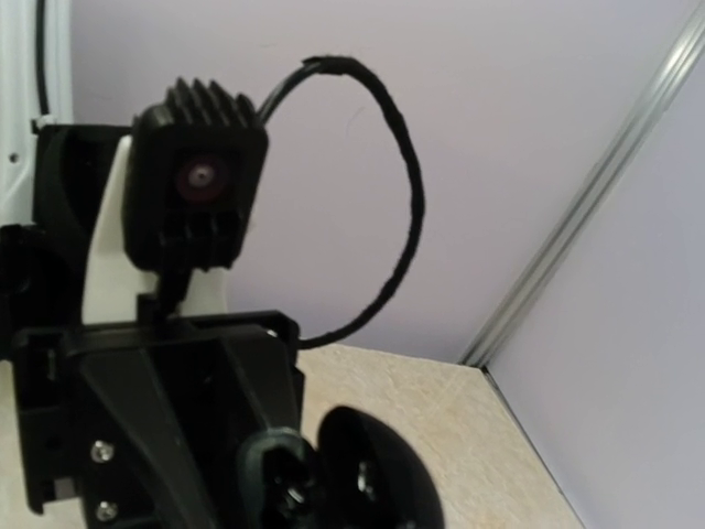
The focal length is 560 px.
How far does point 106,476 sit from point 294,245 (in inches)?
23.44

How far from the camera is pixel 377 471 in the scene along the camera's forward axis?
110 mm

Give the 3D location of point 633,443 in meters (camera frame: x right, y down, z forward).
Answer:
(0.389, 0.242, 0.692)

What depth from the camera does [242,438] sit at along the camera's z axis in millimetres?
154

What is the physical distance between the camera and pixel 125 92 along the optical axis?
0.551m

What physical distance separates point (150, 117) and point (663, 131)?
82.9 centimetres

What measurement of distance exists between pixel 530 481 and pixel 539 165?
446 mm

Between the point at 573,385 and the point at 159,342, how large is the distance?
0.769 meters

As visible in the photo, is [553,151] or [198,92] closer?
[198,92]

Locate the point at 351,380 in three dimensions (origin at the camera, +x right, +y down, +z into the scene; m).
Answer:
(0.007, 0.152, 0.730)

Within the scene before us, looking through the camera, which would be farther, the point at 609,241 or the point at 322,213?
the point at 609,241

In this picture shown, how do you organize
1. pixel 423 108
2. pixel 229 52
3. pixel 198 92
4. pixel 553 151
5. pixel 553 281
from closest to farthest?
pixel 198 92 → pixel 229 52 → pixel 423 108 → pixel 553 151 → pixel 553 281

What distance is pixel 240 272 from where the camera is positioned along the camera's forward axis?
28.82 inches

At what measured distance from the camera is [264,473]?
0.115 m

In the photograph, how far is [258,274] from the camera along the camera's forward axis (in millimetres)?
744

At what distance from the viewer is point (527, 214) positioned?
33.00 inches

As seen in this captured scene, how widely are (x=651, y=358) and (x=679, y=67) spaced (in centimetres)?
42.8

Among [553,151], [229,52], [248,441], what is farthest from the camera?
[553,151]

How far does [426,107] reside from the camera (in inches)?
26.67

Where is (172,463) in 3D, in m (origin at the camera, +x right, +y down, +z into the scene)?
(-0.042, 0.047, 0.127)

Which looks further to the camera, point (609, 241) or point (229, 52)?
point (609, 241)

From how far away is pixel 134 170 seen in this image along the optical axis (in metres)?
0.136

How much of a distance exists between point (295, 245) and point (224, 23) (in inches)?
11.77
